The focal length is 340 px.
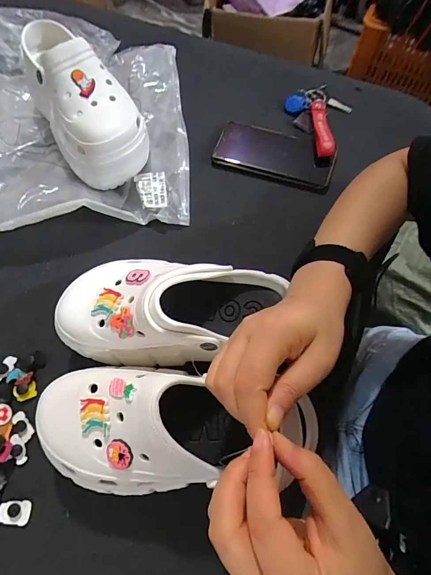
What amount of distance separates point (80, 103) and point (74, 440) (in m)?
0.370

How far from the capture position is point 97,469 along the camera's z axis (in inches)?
11.24

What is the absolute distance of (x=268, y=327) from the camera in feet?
0.717

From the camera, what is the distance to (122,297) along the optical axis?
318 millimetres

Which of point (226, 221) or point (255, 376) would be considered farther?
point (226, 221)

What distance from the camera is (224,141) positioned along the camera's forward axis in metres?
0.490

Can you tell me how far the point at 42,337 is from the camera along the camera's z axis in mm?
395

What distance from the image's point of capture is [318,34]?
1255 mm

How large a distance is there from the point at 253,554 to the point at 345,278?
199 mm

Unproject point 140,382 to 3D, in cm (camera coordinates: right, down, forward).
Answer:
(-6.1, 7.6, 27.6)

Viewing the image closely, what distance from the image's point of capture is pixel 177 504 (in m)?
0.328

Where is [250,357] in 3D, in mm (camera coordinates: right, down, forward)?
(22, 43, 212)

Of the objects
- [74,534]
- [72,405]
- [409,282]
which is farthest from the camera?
[409,282]

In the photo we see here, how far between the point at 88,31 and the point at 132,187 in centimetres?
31.6

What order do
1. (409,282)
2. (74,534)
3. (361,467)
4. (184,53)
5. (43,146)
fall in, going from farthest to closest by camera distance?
(409,282) → (184,53) → (43,146) → (361,467) → (74,534)

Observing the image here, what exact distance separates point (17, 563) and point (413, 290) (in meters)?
0.790

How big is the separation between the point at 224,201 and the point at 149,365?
0.780 ft

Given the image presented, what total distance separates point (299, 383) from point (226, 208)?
0.967 ft

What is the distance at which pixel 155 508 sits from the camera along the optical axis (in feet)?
1.077

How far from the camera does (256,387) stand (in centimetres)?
20.1

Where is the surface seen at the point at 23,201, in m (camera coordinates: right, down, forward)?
(-0.234, -0.105, 0.418)

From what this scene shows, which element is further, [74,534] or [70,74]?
[70,74]

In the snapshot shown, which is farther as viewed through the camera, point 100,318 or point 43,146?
point 43,146
